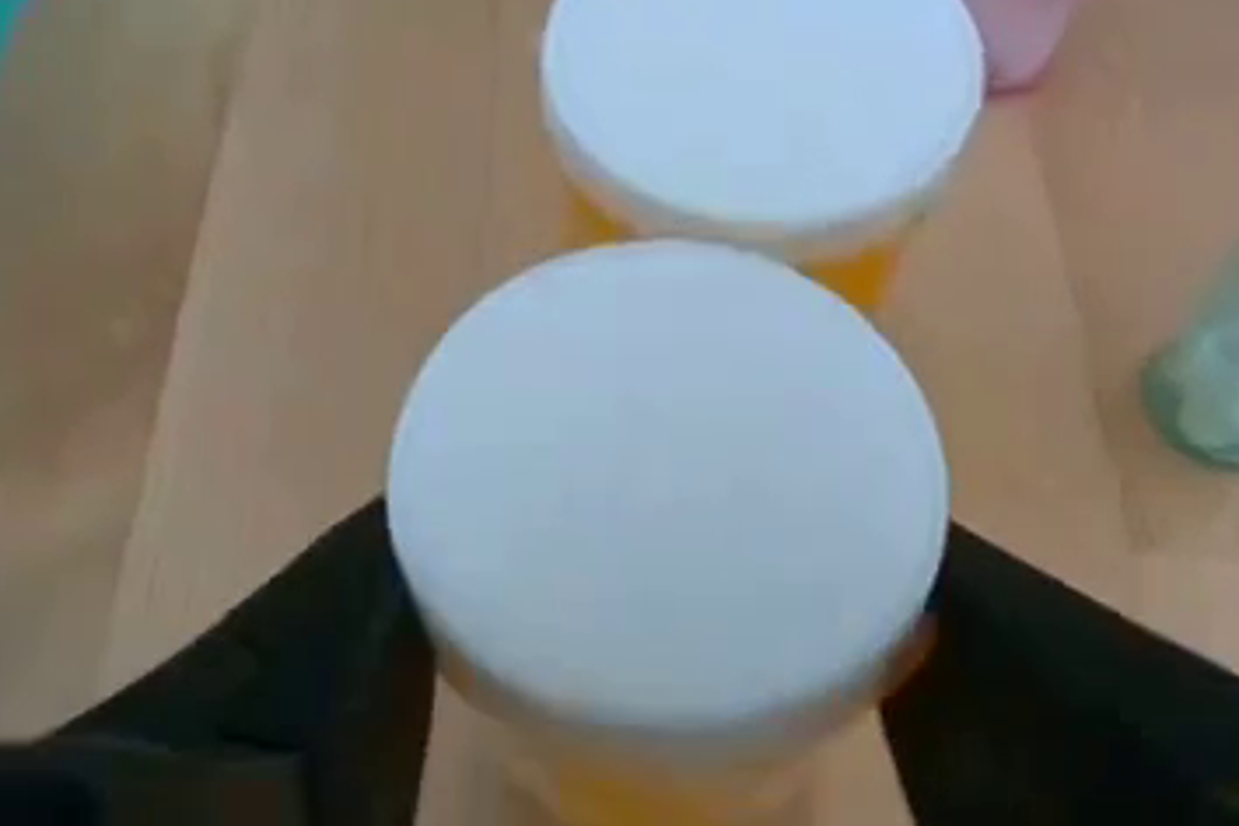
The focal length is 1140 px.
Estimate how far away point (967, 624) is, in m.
0.08
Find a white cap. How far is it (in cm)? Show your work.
Position in the image: (764, 78)
Edges: (543, 35), (973, 117)
Size in pixels = √((973 − 543)² + (117 − 35)²) = 438 px
Real size ≈ 4.5 cm
Depth = focal length × real size ÷ size in pixels = 1140 × 4.5 ÷ 438 = 11.7 cm
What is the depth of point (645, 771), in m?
0.08
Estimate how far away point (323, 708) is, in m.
0.07
